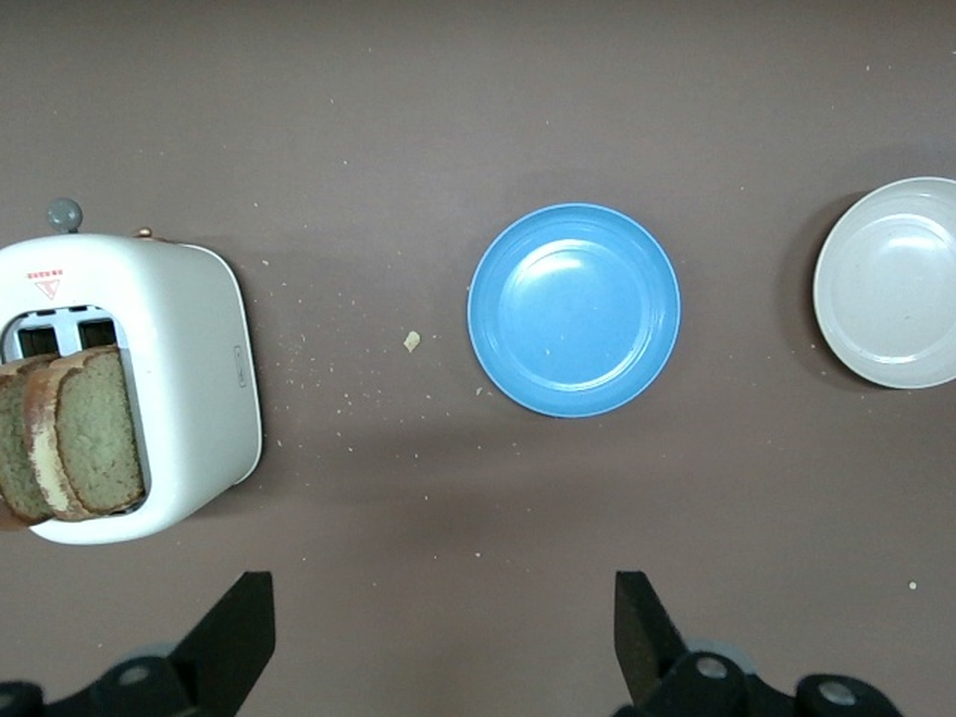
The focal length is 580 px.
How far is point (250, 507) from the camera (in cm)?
57.8
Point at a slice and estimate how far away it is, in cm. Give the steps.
Position in the image: (81, 439)
Edges: (65, 358), (94, 516)
Size in pixels = √((94 − 65)² + (516 − 358)²) = 161 px
Actual size ≈ 10.4 cm
Depth = focal length × actual size / size in pixels = 580 × 10.4 / 161 = 37.5 cm
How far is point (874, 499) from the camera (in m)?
0.59
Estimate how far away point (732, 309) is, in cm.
56.6
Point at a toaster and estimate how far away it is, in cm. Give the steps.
Position in the image: (160, 299)
Edges: (108, 236), (154, 533)
Size in pixels = √((154 − 108)² + (533 − 236)²) = 301 px
Actual size ≈ 21.5 cm
Depth = focal length × actual size / size in pixels = 580 × 21.5 / 301 = 41.4 cm
